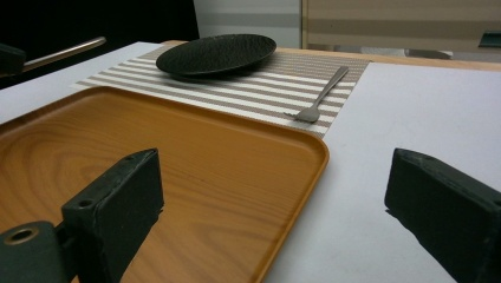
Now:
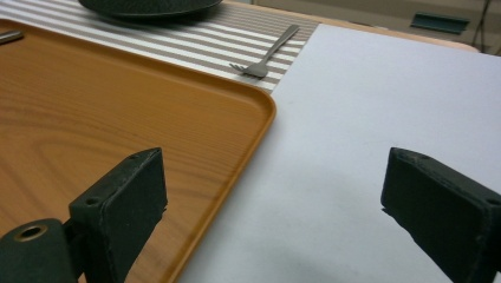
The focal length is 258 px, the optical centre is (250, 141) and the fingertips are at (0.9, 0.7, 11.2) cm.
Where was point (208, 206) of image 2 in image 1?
[268, 249]
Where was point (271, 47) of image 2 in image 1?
[321, 91]
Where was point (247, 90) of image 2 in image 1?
[299, 135]
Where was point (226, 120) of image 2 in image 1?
[281, 165]
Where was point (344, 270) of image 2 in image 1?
out of view
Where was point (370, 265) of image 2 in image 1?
out of view
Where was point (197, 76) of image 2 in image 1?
[253, 124]
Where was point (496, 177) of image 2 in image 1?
out of view
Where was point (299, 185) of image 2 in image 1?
[356, 230]
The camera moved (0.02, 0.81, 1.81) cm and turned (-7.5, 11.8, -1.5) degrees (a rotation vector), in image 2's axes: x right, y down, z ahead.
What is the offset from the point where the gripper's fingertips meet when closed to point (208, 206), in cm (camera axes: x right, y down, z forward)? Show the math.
In image 1: (268, 249)
Lens distortion: small
Corrected for the turn = (268, 249) rotated by (7.5, -11.8, 1.5) degrees = (213, 211)
Shift in x = 213 - 208 = 5 px, too small to triangulate
Estimated depth: about 14.5 cm
Right of the camera = (x - centre x) * depth / focal length = (208 - 250) * 14.5 / 258 = -2.4 cm
Down from the camera = (y - centre y) * depth / focal length = (206 - 141) * 14.5 / 258 = 3.7 cm
From the fingertips = (right, down, depth) - fingertips = (-2.4, 3.7, 14.5) - (0.9, 0.7, 11.2) = (-3.3, 3.0, 3.3) cm
Between the fingers? no
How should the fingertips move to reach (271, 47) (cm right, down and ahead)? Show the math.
In image 1: (321, 91)
Lens distortion: small, but the shift is too small to rely on once the turn is undone
Estimated depth: about 31.3 cm
Right of the camera = (x - centre x) * depth / focal length = (271 - 250) * 31.3 / 258 = 2.5 cm
Down from the camera = (y - centre y) * depth / focal length = (47 - 141) * 31.3 / 258 = -11.4 cm
From the fingertips = (right, down, depth) - fingertips = (2.5, -11.4, 31.3) - (0.9, 0.7, 11.2) = (1.6, -12.1, 20.1) cm
Between the fingers? no
